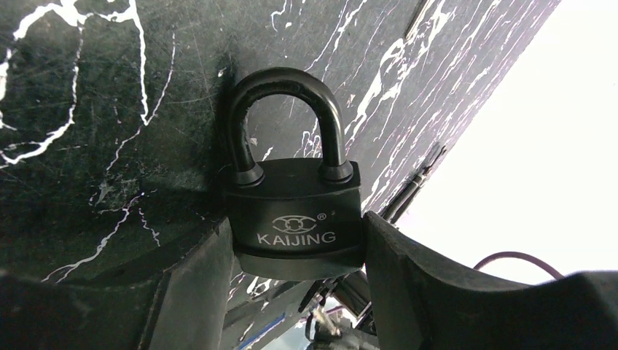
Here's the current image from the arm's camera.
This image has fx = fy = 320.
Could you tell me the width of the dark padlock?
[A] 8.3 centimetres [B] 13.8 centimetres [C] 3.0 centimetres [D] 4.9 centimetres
D
